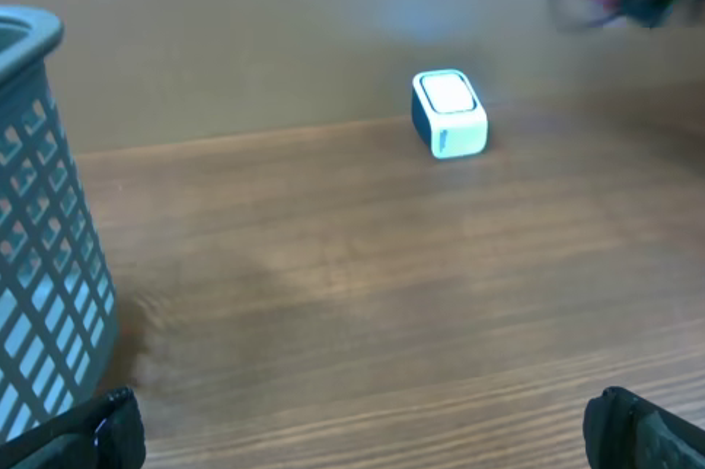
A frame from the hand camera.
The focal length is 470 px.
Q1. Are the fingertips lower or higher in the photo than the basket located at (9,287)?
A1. In the photo, the fingertips appear lower than the basket located at (9,287).

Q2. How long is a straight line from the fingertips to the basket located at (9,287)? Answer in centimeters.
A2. It's 28.1cm.

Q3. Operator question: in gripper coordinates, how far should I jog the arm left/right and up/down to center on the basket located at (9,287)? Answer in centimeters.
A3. Shift 21.4cm left and 7.2cm down.

